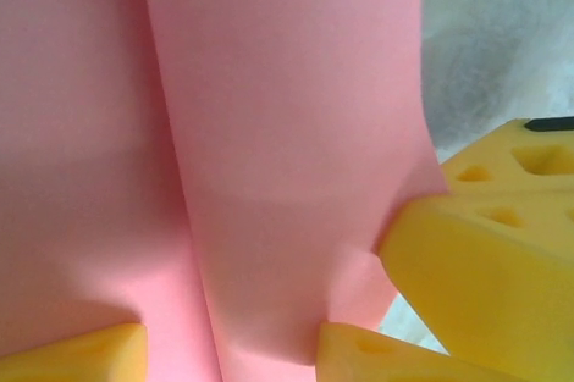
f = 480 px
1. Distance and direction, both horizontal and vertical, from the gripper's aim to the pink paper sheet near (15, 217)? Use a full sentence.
To center the pink paper sheet near (15, 217) on the tool axis, the gripper moves 2.9 centimeters left and 3.8 centimeters up.
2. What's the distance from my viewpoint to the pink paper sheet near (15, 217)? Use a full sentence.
The estimated depth of the pink paper sheet near (15, 217) from the camera is 6.4 centimeters.
